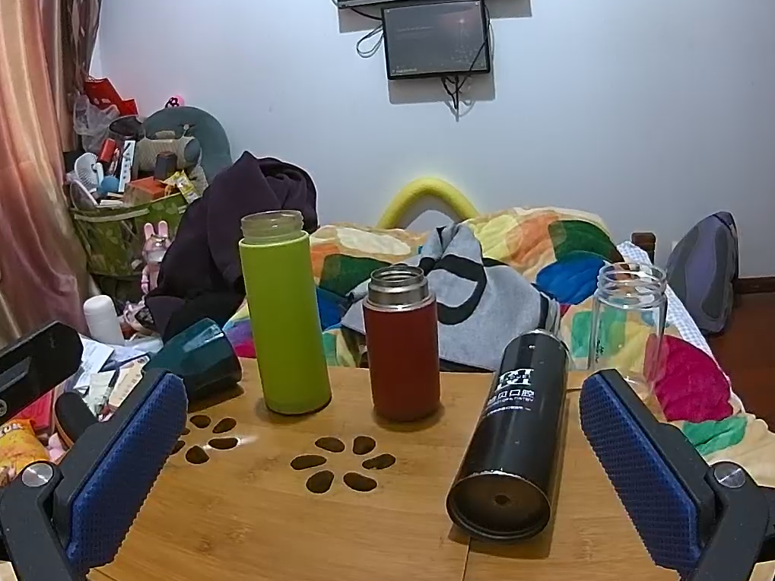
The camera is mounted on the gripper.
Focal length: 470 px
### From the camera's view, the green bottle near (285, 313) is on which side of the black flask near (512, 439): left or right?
Left.

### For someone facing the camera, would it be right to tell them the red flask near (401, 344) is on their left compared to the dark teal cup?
Yes.

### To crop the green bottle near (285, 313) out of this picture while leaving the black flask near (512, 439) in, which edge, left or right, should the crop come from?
Left.

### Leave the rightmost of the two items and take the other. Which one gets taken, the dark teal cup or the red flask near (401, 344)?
The dark teal cup.

